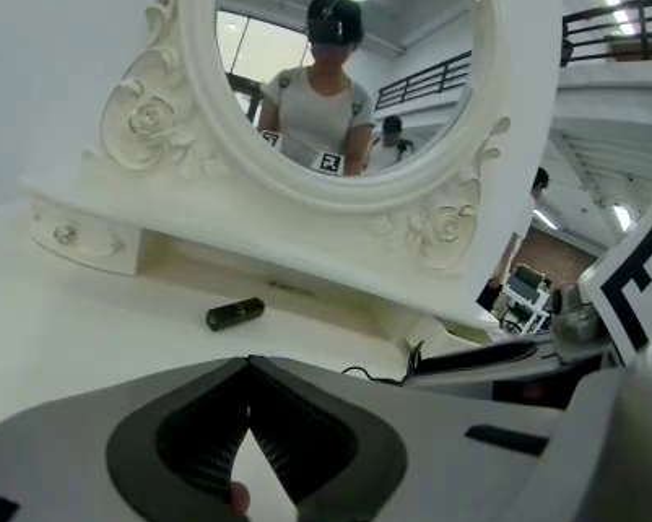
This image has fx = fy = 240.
- Is it the case that pixel (239, 368) is closer to the camera than the black lipstick tube near (233, 313)? Reply YES or NO.
- YES
- How much further from the camera does pixel (171, 124) appear to be than the knob near (62, 234)? Use centimeters.
- It's 8.8cm farther away.
- what depth is pixel (54, 103) at
Use centimeters.
- I'd say 17.6cm.
- Distance of pixel (267, 208) from the lens? Use centimeters.
- Depth: 35.1cm.
- distance from pixel (194, 282) to the black lipstick tube near (233, 313)? Use centimeters.
- Best guess: 8.7cm.
